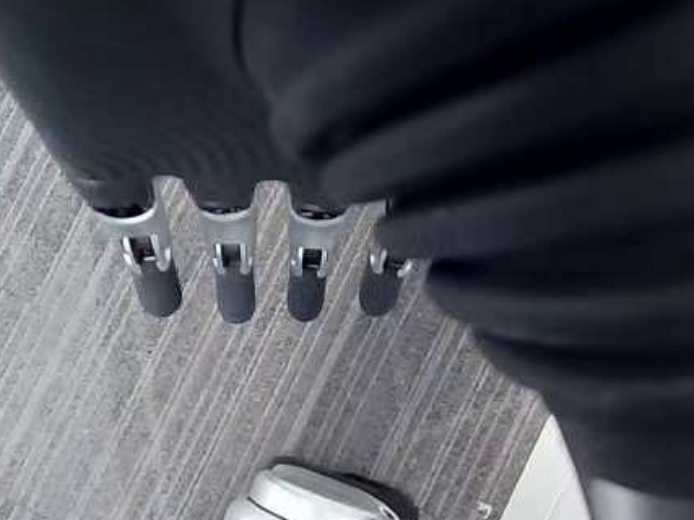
In terms of distance to the camera, between point (30, 480) and point (470, 210) the larger belongs to point (30, 480).
Of point (376, 512) and point (649, 285), the one nearer the lens is point (649, 285).
The distance from the camera to point (72, 82) comes out to 7.2 centimetres.
In camera coordinates, point (18, 244) has a depth of 54.9 centimetres.
Along the camera's viewing axis, point (574, 233) is 6.3 centimetres out.
